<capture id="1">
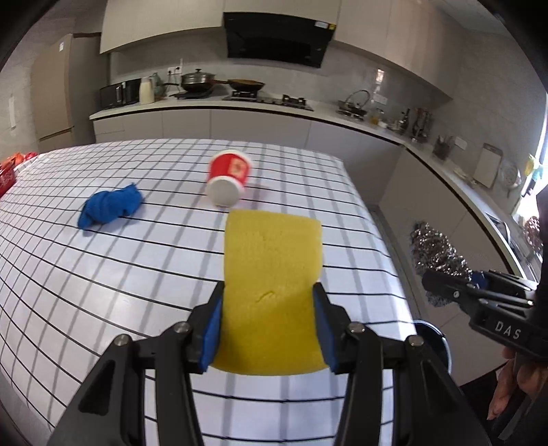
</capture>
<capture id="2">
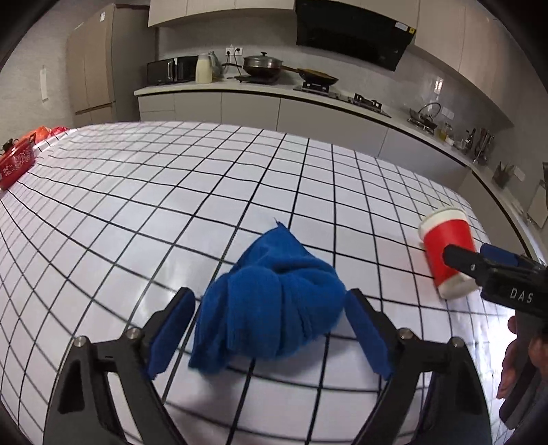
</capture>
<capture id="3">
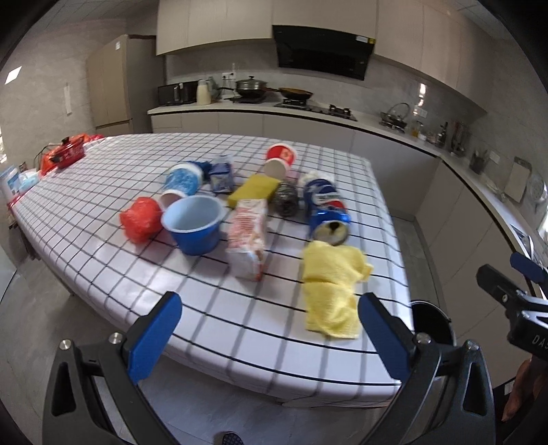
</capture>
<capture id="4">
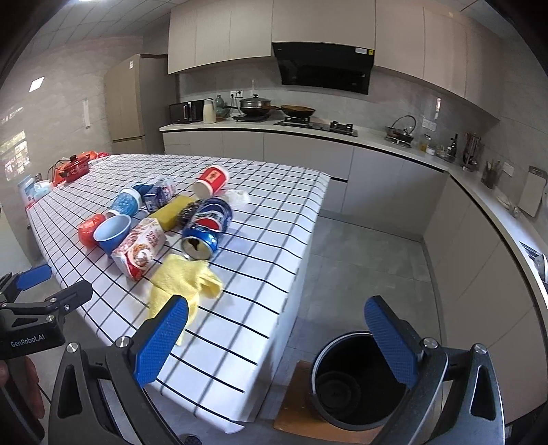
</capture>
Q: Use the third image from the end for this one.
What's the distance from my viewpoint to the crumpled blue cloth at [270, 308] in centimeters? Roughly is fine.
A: 10
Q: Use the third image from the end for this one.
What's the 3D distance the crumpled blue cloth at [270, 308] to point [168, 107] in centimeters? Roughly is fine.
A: 185
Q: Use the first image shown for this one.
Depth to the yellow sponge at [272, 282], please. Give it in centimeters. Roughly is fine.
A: 11
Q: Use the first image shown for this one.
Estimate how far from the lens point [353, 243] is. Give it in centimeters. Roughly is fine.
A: 28
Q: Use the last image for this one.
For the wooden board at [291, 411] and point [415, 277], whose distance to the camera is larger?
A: point [415, 277]
